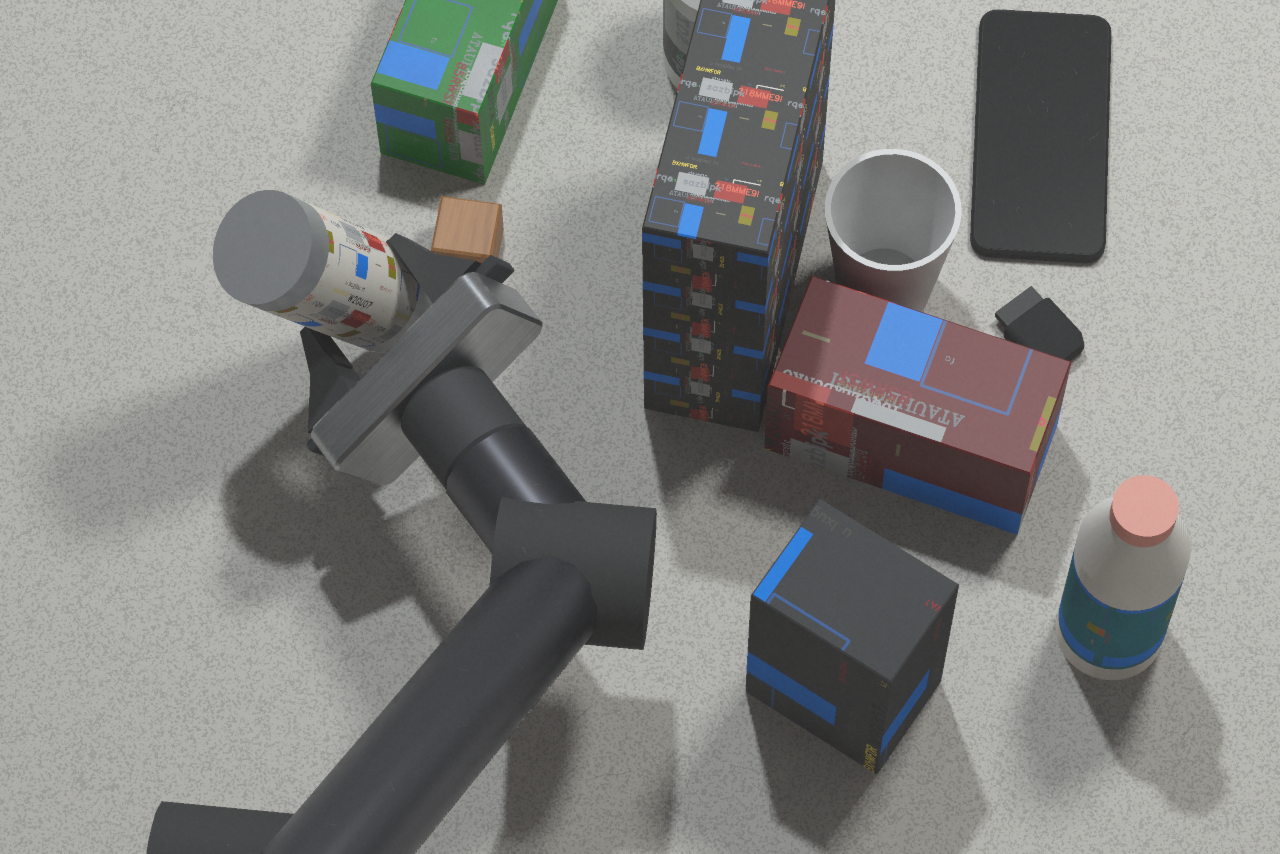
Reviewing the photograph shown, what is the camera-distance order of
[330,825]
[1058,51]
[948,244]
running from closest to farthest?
[330,825], [948,244], [1058,51]

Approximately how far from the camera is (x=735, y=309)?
1.837m

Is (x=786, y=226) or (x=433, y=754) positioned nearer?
(x=433, y=754)

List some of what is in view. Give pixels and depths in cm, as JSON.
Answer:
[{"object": "box", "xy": [733, 205], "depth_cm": 178.5}, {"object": "plug", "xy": [1040, 325], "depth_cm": 196.8}]

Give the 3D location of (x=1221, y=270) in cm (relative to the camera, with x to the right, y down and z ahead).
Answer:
(29.5, -7.9, 199.4)

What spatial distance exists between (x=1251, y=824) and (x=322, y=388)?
48.9 centimetres

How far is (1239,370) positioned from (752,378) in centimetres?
25.6

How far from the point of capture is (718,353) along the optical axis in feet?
6.185

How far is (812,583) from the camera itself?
5.867 feet

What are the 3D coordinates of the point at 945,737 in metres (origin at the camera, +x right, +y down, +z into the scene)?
(0.147, 0.149, 1.894)

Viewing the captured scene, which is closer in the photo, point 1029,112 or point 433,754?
point 433,754

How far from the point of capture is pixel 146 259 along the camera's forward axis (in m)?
2.000

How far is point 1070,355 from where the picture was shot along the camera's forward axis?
196.6 centimetres

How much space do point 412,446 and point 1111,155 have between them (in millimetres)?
408

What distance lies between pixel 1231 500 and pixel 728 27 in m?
0.356

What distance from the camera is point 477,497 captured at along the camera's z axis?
5.942ft

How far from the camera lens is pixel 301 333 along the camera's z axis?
1.893m

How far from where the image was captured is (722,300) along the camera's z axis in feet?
6.007
